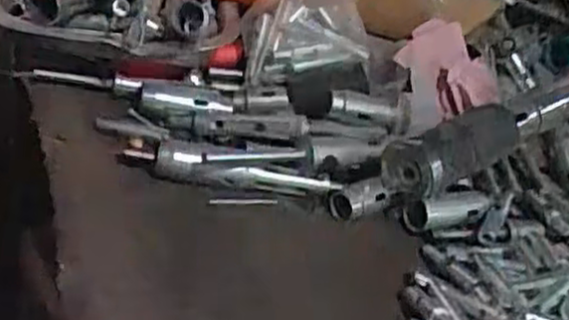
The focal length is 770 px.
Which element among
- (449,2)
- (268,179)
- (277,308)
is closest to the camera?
(277,308)

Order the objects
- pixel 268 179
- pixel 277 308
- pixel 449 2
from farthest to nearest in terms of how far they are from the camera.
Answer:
pixel 449 2, pixel 268 179, pixel 277 308

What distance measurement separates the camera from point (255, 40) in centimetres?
59.8

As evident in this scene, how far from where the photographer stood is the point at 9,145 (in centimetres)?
137.3

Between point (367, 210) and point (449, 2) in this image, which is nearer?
point (367, 210)

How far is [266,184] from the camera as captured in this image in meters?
0.52

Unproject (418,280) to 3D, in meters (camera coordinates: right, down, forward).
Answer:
(0.084, 0.075, 0.484)

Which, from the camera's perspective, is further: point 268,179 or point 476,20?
point 476,20

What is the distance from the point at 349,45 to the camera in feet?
2.00

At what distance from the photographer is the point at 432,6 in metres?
0.64

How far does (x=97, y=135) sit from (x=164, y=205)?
0.08m

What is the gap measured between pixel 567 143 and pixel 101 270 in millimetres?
384

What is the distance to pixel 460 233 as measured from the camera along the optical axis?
0.53 m

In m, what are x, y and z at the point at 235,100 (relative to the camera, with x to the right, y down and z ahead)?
(-0.038, -0.045, 0.585)

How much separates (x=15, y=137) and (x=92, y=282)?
1014mm

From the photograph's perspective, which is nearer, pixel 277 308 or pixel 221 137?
pixel 277 308

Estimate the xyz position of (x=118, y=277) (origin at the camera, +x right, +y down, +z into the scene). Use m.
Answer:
(-0.094, 0.067, 0.434)

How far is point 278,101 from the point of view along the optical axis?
1.918 feet

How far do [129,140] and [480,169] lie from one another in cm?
24.8

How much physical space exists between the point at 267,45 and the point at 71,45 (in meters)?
0.15

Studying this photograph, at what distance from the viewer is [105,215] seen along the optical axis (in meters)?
0.48

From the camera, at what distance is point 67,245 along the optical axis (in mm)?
447
